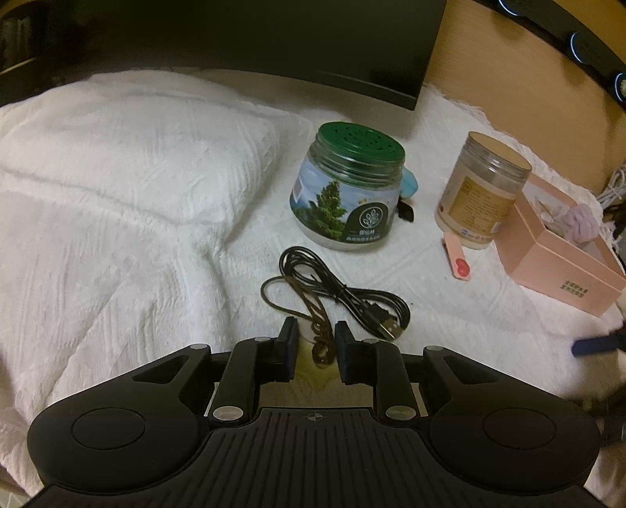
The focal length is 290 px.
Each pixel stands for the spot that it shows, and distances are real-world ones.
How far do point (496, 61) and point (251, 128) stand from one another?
428 millimetres

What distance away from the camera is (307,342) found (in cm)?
16.5

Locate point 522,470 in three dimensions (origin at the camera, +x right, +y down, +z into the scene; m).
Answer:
(0.041, 0.041, 0.035)

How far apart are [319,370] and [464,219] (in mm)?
212

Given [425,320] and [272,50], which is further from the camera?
[272,50]

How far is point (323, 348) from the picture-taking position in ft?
0.529

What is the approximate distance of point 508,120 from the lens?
0.397 metres

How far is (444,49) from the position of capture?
354 mm

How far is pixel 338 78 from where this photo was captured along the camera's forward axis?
11.86 inches

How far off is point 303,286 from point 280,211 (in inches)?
3.29

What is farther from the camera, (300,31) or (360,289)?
(300,31)

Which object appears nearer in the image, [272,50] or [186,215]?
[186,215]

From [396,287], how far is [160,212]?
193 mm

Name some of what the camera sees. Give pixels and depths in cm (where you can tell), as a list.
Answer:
- brown string (318, 332)
- tan-lidded jar (479, 187): 23.9 cm
- coiled black USB cable (352, 296)
- green-lidded jar (346, 192): 19.3 cm
- folded white blanket (129, 156): 22.1 cm

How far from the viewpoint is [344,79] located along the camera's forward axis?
11.87 inches

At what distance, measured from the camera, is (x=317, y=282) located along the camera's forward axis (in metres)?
0.200

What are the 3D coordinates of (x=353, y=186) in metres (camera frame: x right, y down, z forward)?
(0.026, -0.049, 0.191)

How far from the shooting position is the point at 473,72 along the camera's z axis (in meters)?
0.365
